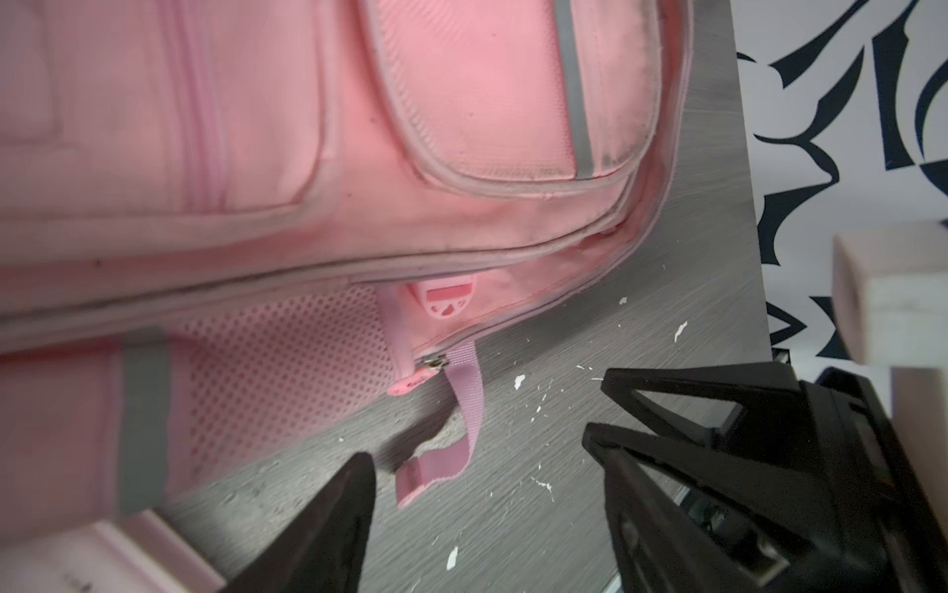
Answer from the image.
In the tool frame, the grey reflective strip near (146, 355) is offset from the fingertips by 10.5 cm to the left, 2.2 cm up and 2.4 cm forward.
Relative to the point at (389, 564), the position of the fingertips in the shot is higher.
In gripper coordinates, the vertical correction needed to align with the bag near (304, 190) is 6.7 cm up.
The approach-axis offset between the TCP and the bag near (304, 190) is 3.9 cm.
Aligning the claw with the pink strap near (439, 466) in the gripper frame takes 2.2 cm to the left and 7.1 cm down.
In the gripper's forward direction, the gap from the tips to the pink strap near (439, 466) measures 5.5 cm.
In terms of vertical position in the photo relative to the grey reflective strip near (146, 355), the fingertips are further down.
